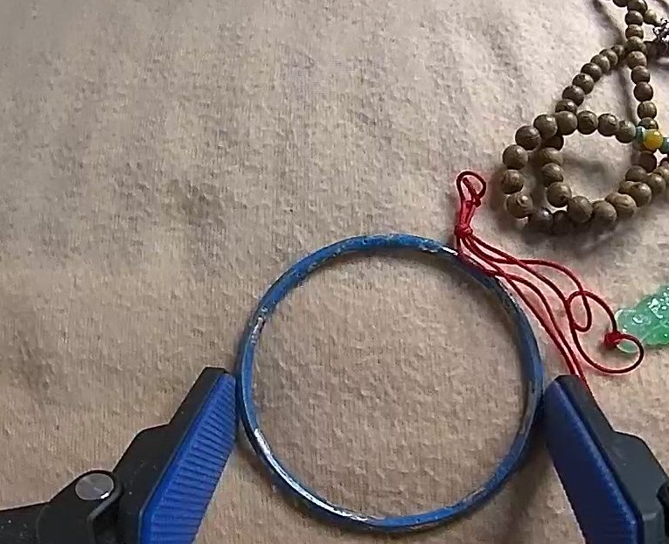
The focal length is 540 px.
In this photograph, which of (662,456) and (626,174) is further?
(626,174)

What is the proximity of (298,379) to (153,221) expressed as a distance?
0.180 feet

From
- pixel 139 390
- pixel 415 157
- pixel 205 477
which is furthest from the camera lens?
pixel 415 157

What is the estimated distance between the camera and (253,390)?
0.121m

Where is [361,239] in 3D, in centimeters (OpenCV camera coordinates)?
(0.7, -0.8, 13.2)

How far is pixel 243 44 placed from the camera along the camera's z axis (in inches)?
6.01

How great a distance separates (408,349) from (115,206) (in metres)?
0.084

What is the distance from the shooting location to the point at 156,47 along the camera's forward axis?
0.152m

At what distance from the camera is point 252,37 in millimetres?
154

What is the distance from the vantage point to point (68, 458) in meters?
0.115

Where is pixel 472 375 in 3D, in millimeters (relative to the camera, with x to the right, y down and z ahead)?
(32, 25, 123)

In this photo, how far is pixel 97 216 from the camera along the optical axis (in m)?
0.134

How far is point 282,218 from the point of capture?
0.443 ft

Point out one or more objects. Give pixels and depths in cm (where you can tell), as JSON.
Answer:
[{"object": "blue bangle", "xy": [388, 380]}, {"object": "green jade pendant", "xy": [663, 313], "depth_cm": 12.6}]

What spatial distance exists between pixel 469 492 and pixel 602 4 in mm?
173

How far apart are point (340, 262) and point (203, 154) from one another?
48mm

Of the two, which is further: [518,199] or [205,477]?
[518,199]

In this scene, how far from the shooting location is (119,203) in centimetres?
13.5
